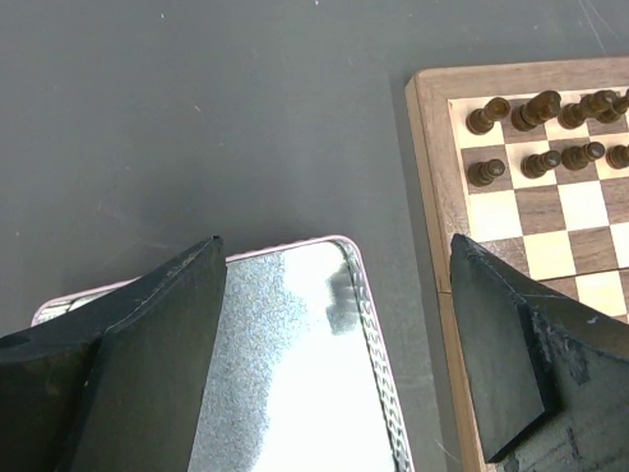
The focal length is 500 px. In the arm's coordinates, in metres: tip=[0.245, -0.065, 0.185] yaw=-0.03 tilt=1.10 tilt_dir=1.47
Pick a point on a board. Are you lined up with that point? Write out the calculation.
Board: pixel (582, 235)
Where the gripper would land, going straight down: (300, 276)
Error right in the picture ≈ 0.178 m
Error up in the picture ≈ 0.026 m
Picture right, in the arm's axes = (cos(yaw), sin(yaw)) = (cos(-0.03), sin(-0.03)) = (1.000, -0.030)
Picture up, in the arm's axes = (-sin(yaw), cos(yaw)) = (0.030, 1.000)
Move = error right × picture right + error up × picture up = 0.178 × (1.000, -0.030) + 0.026 × (0.030, 1.000) = (0.179, 0.021) m
Goal = tip + move = (0.245, -0.065) + (0.179, 0.021) = (0.424, -0.044) m
Length of the move = √(0.179² + 0.021²) = 0.180 m
Lined up (within 0.02 m)? 0.180 ≥ 0.02, so no
